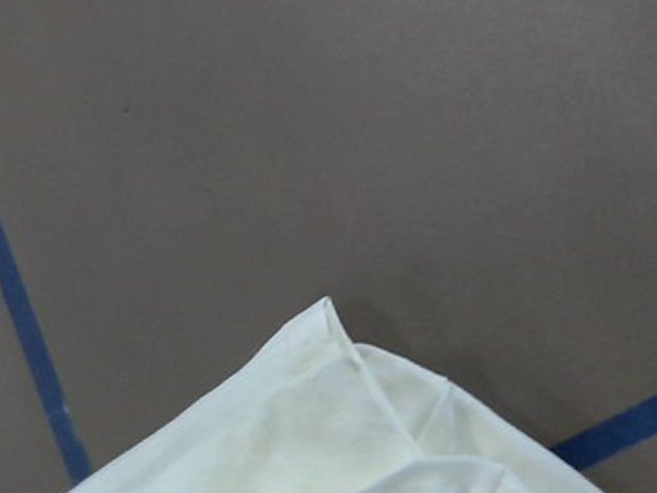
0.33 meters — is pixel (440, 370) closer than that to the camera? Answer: Yes.
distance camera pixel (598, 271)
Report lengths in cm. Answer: Roughly 22.8 centimeters.
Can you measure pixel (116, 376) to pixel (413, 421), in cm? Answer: Roughly 11.6 centimeters.
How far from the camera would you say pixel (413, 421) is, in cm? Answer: Roughly 23.6 centimeters.
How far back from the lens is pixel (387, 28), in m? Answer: Roughly 0.260 meters.
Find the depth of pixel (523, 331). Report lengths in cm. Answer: Roughly 23.4 centimeters.
